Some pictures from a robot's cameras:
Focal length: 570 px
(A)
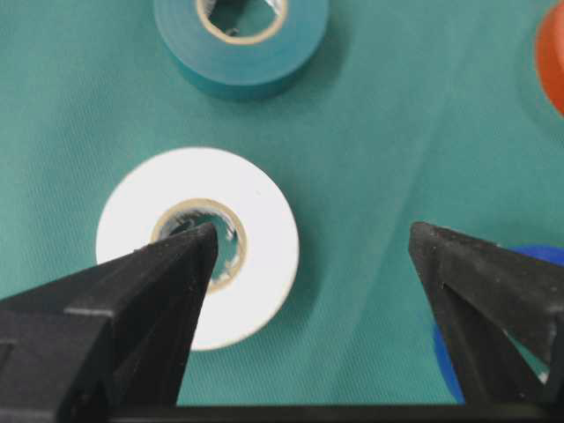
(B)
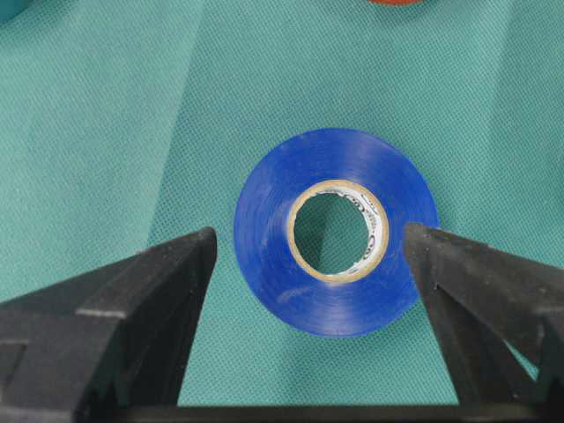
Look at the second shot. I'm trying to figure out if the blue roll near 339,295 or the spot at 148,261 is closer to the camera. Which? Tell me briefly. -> Going with the spot at 148,261.
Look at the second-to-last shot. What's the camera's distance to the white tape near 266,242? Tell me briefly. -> About 0.220 m from the camera.
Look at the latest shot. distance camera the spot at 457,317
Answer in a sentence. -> It's 0.127 m away.
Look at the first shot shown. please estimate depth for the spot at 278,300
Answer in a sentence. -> That's 0.217 m.
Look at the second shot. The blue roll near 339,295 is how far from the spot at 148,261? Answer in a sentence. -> I get 0.100 m.
